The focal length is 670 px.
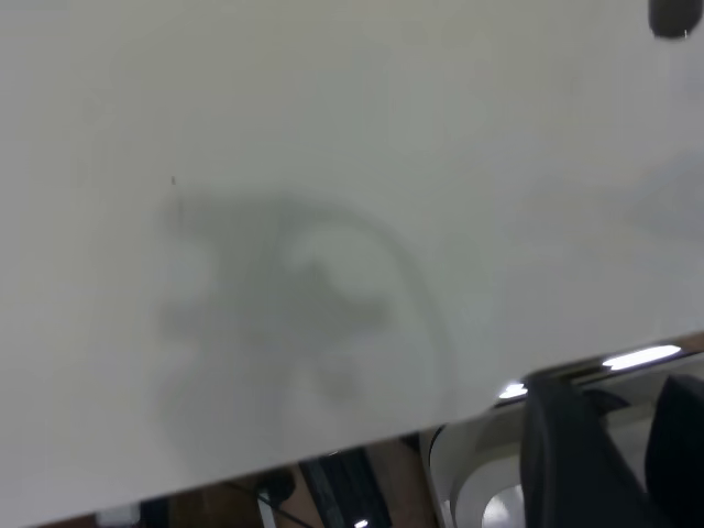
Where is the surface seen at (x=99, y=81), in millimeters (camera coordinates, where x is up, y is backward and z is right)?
(138, -493, -188)

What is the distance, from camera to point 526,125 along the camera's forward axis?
0.515 metres

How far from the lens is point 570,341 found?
530mm

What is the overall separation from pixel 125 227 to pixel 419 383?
252 mm

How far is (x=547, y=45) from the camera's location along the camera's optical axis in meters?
0.511

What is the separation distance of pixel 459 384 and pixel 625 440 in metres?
0.414

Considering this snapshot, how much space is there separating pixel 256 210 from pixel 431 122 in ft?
0.485

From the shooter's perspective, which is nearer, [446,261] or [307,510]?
[446,261]

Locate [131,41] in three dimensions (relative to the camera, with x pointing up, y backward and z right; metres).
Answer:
(0.167, -0.492, -0.165)

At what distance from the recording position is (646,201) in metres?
0.525

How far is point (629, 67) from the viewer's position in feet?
1.695

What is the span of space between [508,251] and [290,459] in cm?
23.3

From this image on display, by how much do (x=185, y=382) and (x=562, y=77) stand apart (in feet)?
1.207

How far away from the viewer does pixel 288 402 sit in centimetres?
52.0

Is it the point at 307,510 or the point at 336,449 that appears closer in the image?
the point at 336,449

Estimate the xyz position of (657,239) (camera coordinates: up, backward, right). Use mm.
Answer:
(26, -528, 231)

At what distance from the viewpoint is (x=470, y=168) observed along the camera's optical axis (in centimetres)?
51.5

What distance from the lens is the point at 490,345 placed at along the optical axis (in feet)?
1.728

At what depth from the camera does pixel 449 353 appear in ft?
1.723

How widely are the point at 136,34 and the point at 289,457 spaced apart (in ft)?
1.098
